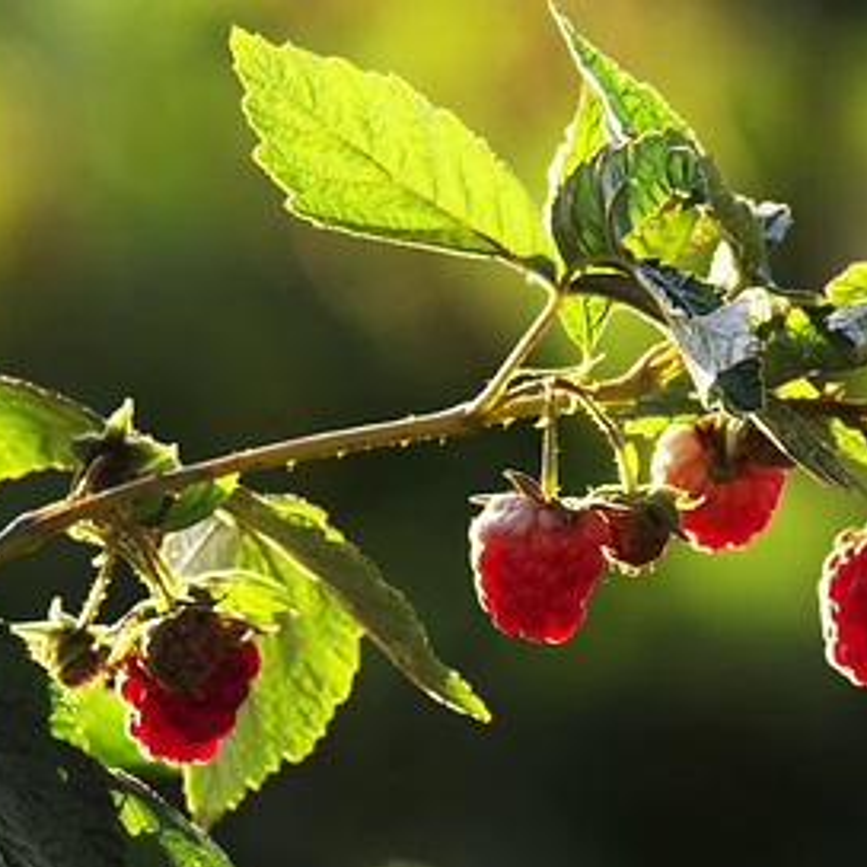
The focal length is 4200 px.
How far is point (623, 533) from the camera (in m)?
0.59
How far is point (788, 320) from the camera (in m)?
0.54
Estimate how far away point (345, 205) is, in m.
0.57
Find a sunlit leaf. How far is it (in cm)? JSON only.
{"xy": [380, 157], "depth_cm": 57.0}
